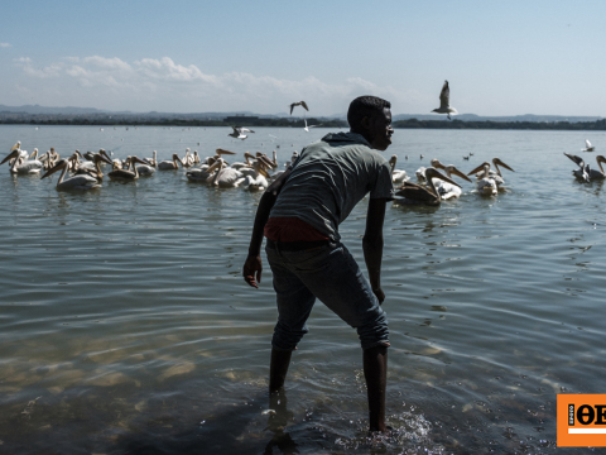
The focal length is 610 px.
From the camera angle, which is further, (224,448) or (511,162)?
(511,162)

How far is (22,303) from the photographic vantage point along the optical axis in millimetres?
5877

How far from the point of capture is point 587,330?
18.7 ft

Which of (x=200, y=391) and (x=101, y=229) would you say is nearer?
(x=200, y=391)

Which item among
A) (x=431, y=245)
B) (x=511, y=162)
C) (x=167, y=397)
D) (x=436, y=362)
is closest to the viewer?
(x=167, y=397)

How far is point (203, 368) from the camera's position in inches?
181

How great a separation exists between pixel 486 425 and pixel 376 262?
132cm

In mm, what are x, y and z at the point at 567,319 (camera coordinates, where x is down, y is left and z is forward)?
(871, -2509, 6019)

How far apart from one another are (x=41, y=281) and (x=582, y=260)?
277 inches

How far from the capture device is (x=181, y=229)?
10.6 metres

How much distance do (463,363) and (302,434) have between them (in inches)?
67.4

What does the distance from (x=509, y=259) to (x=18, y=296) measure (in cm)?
630

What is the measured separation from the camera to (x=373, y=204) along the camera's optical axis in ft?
11.2

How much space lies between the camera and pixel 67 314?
223 inches

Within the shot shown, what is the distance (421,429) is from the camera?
377 centimetres

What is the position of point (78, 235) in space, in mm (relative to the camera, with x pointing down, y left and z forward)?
(131, 3593, 9627)

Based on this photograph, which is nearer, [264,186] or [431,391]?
[431,391]

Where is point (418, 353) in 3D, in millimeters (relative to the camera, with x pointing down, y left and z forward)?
(1008, -922, 4994)

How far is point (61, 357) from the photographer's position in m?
4.64

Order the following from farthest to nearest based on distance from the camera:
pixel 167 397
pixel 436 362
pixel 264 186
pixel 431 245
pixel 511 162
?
pixel 511 162 → pixel 264 186 → pixel 431 245 → pixel 436 362 → pixel 167 397

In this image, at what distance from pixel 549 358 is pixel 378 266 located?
2.29 meters

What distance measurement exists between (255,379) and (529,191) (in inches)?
610

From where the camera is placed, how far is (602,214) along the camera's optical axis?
13.6 m
